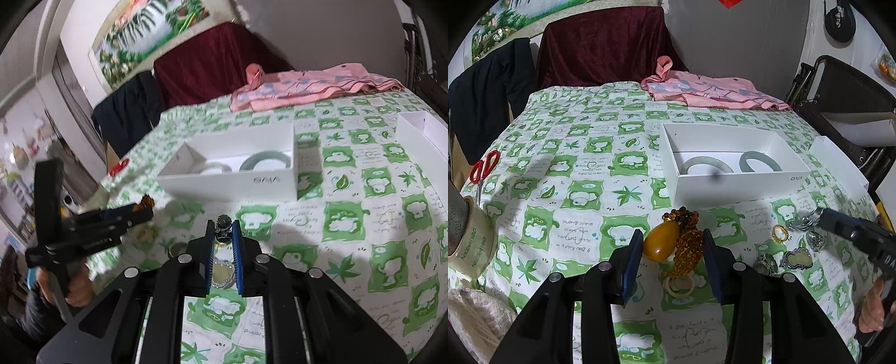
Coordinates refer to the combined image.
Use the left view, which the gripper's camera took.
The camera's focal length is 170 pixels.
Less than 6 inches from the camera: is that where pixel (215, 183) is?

No

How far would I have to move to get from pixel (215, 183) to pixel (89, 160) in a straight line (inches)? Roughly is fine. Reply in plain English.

About 113 inches apart.

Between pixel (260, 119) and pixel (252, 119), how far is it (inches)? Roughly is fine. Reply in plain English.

1 inch or so.

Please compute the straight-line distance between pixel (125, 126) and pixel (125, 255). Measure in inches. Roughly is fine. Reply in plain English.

approx 35 inches

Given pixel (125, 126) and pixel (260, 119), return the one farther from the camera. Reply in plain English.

Pixel (125, 126), by depth.

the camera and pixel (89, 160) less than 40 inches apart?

No

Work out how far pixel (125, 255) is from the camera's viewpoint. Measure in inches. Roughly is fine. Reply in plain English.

Roughly 8 inches from the viewpoint.

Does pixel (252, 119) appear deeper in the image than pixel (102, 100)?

No

